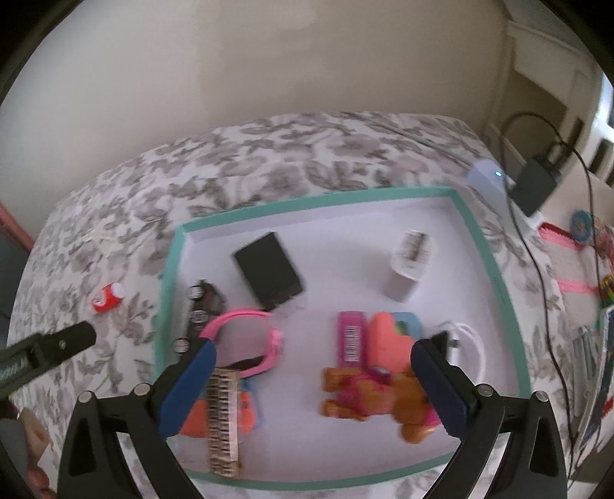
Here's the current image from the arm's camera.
- Measure the black box located at (267,269) for me, longest side. A rough figure will do.
- 0.05 metres
- Find the true width of the black box located at (267,269). A rough figure will do.
- 0.04 metres
- distance from camera to the white charger block located at (484,177)? A rough figure will do.
- 0.21 metres
- Tell me the distance between the black box located at (267,269) and the white charger block located at (484,177). A rough figure will do.
- 0.27 metres
